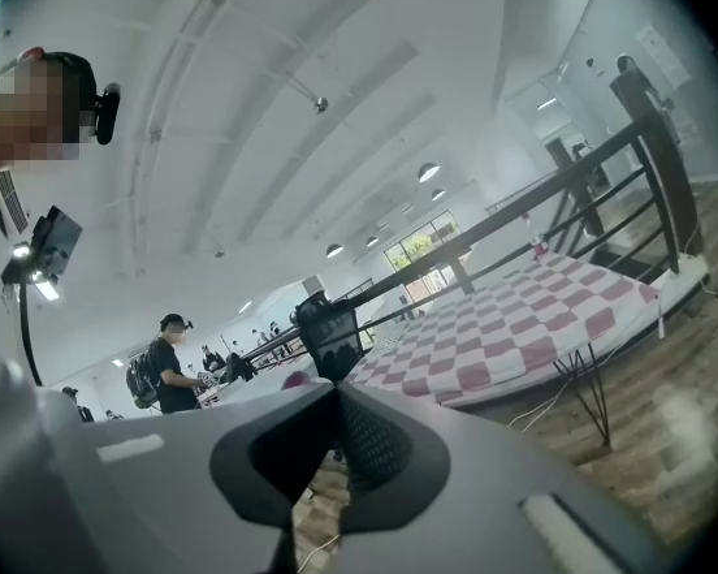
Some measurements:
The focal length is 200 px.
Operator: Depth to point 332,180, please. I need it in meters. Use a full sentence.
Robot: The z-distance from the camera to point 332,180 is 4.50 meters.
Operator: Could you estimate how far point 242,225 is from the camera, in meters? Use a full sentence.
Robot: In camera coordinates, point 242,225 has a depth of 4.09 meters.
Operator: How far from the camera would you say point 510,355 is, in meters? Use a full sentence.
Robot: The z-distance from the camera to point 510,355 is 0.43 meters.
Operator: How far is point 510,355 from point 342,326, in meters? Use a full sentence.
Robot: A straight line from point 510,355 to point 342,326 would be 1.02 meters long.
